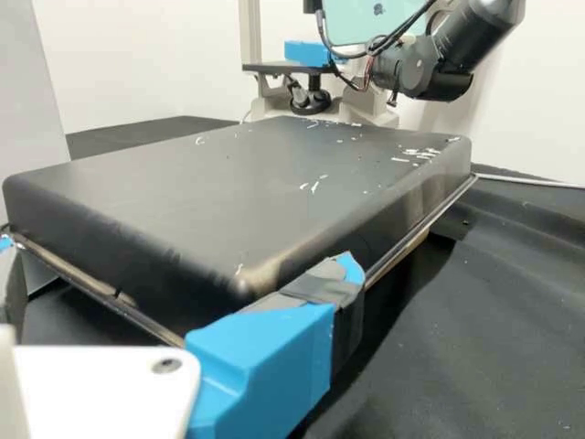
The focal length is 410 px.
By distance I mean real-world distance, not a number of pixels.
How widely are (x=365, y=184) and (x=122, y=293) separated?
0.179 m

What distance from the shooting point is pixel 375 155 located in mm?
373

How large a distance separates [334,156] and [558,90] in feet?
1.570

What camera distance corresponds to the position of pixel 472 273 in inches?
15.53

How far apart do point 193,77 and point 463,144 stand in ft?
2.833

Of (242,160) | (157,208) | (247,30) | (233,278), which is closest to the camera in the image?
(233,278)

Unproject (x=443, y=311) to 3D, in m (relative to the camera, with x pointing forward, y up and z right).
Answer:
(0.344, -0.075, 0.128)

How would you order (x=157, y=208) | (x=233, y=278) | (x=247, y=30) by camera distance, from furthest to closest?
(x=247, y=30), (x=157, y=208), (x=233, y=278)

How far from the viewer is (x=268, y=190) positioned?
0.289 metres

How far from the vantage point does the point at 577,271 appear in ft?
1.288

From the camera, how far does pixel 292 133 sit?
45.7 centimetres

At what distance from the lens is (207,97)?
3.644 feet

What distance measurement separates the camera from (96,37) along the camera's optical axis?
1.033 meters

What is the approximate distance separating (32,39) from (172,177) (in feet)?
0.577

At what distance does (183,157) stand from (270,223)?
6.46 inches

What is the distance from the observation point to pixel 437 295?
14.31 inches

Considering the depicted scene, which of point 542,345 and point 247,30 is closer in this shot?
point 542,345

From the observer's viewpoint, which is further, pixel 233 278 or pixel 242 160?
pixel 242 160

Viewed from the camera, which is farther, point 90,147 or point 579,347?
point 90,147

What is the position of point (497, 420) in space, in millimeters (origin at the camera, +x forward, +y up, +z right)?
(250, -120, 125)

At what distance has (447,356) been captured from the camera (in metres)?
0.298

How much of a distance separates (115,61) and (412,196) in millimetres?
1011

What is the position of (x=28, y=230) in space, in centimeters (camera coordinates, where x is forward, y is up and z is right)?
(31.9, -0.8, -20.1)
